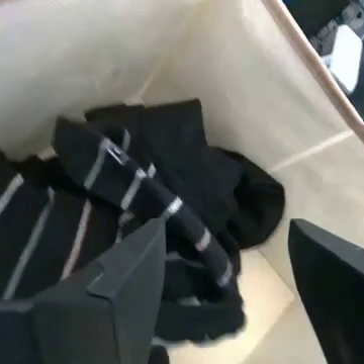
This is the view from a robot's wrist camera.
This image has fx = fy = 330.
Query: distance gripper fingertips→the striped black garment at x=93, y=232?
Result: 3 inches
